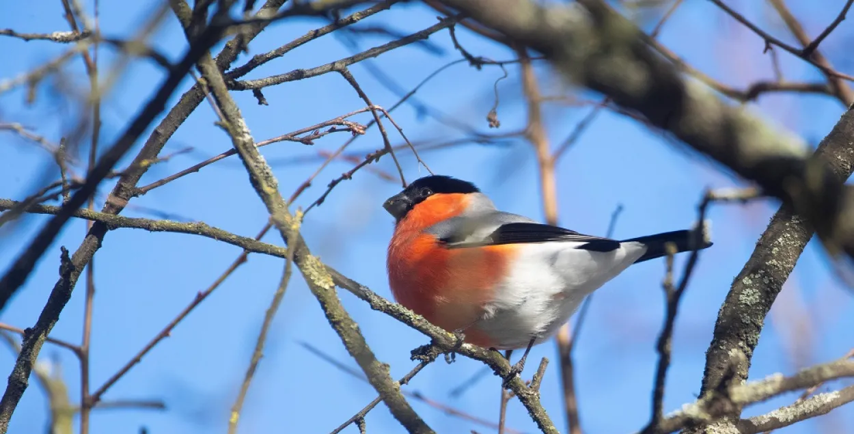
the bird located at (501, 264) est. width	7.9 centimetres
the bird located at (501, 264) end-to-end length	15.0 centimetres
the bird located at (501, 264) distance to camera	51.7 centimetres
